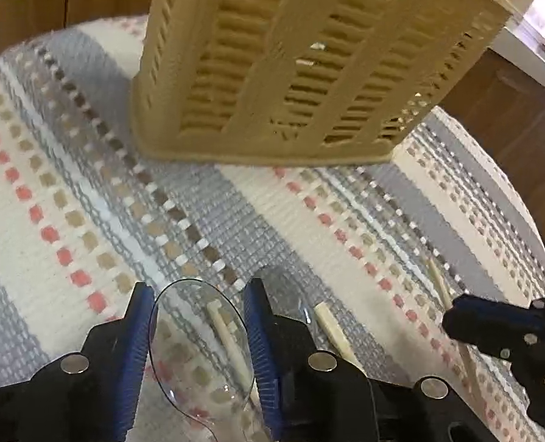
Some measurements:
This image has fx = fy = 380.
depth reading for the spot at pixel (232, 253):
17.9 centimetres
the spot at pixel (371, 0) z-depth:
12.9 centimetres
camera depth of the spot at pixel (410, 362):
19.1 centimetres
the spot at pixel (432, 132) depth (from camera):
32.5 centimetres
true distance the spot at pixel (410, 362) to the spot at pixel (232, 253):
11.8 centimetres
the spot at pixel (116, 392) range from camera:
7.1 centimetres
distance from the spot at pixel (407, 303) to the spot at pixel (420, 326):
1.7 centimetres
